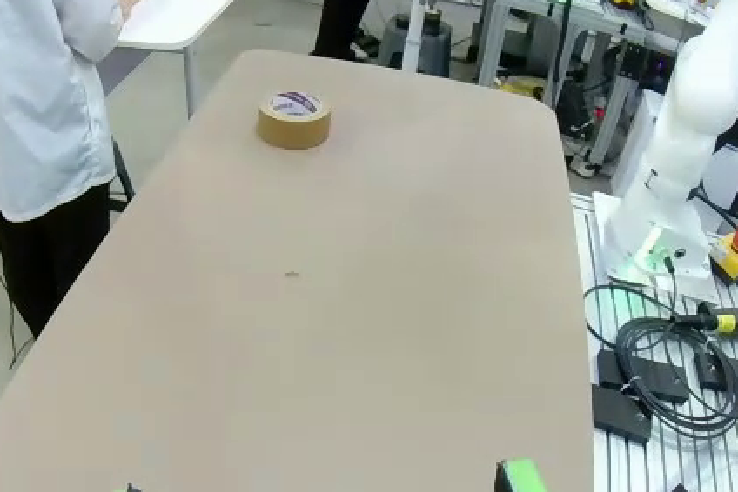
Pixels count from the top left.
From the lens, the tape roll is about 0.88 metres away.
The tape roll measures 0.10 metres across.
